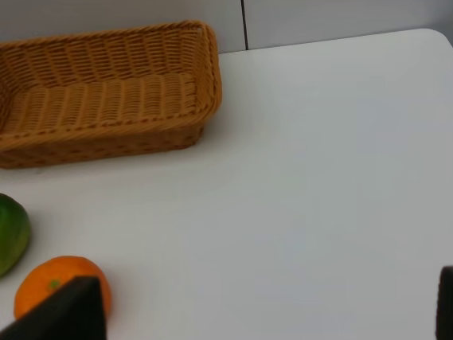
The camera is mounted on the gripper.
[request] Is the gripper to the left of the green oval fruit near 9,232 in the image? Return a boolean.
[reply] false
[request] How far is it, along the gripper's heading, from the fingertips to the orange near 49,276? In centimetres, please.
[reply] 21.9 centimetres
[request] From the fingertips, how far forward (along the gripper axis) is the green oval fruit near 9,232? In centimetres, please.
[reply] 27.9 centimetres
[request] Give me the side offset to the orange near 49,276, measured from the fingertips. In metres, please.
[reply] 0.154 metres to the left
